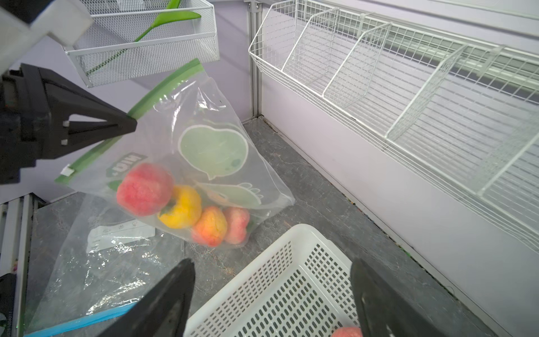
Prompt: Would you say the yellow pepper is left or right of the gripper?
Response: Left.

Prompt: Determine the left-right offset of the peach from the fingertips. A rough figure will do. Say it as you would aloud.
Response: One hundred seventy-two millimetres left.

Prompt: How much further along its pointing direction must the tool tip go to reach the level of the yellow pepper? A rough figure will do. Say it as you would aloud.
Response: One hundred seventy-four millimetres.

